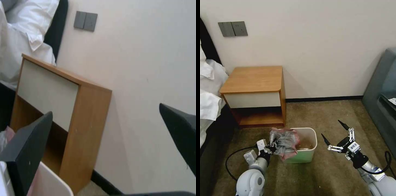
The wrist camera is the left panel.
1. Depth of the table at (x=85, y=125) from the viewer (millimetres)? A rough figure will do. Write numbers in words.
Six hundred one millimetres
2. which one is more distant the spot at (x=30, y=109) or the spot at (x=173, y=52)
The spot at (x=30, y=109)
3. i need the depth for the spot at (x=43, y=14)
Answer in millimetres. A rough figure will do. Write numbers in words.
Eight hundred forty-five millimetres
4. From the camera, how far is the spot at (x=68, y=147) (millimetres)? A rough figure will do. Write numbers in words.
Five hundred twenty-six millimetres
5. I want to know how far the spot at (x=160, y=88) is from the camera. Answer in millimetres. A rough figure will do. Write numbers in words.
Six hundred seventy-four millimetres
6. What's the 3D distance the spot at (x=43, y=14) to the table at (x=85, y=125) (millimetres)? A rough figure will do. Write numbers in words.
Six hundred twenty-nine millimetres
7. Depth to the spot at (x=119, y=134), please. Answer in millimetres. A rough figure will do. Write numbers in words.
Seven hundred sixty-two millimetres
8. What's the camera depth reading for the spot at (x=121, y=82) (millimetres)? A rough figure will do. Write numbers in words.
Seven hundred sixty-six millimetres
